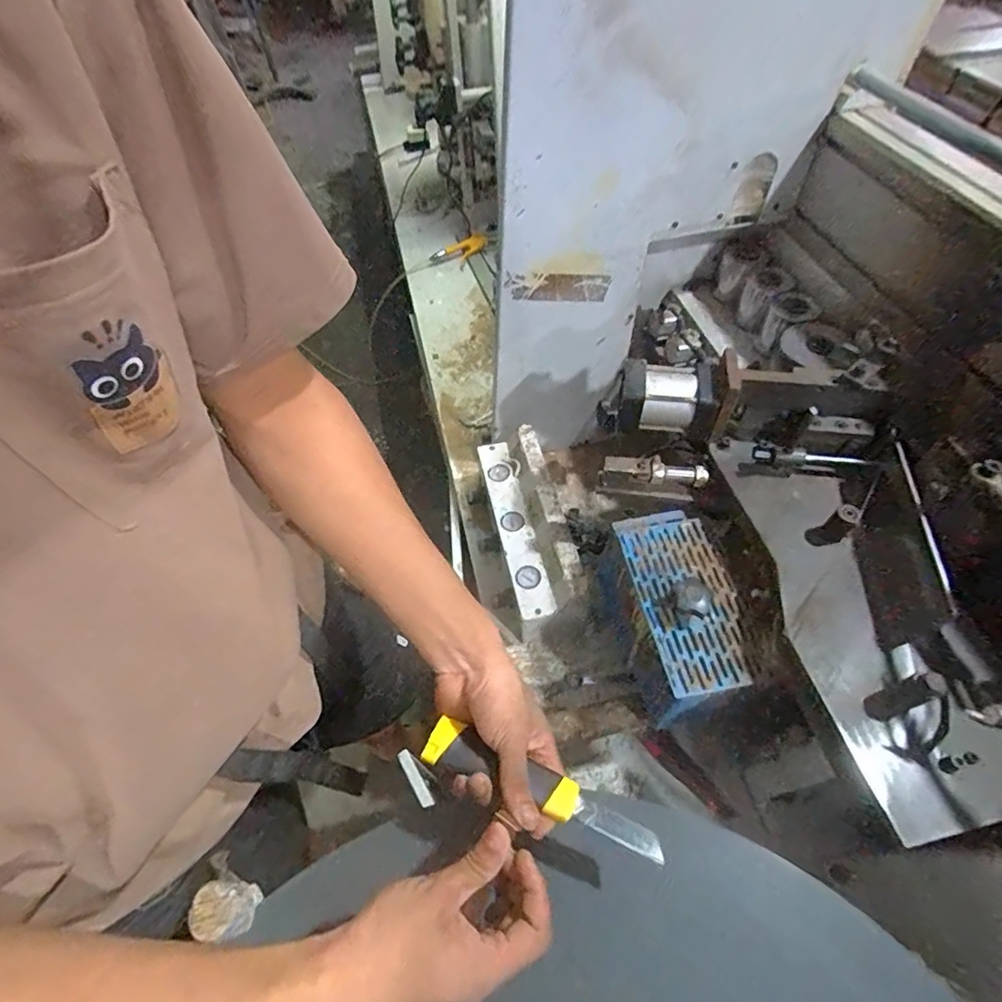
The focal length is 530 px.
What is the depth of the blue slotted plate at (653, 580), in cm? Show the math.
Opposite edges: (658, 513), (705, 698)
Real size across the line of sight ≈ 23.8 cm
Apparent size = √((705 - 658)² + (698 - 513)²) = 191 px
Distance from the camera = focal length · real size / apparent size = 530 · 23.8 / 191 = 66.0 cm
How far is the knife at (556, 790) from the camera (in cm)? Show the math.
Opposite edges: (422, 747), (661, 845)
Real size across the line of sight ≈ 20.2 cm
Apparent size = √((661 - 422)² + (845 - 747)²) = 258 px
Distance from the camera = focal length · real size / apparent size = 530 · 20.2 / 258 = 41.5 cm
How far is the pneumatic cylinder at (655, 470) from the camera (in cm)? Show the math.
Opposite edges: (603, 465), (710, 475)
Real size across the line of sight ≈ 14.8 cm
Apparent size = √((710 - 603)² + (475 - 465)²) = 107 px
Distance from the camera = focal length · real size / apparent size = 530 · 14.8 / 107 = 73.3 cm
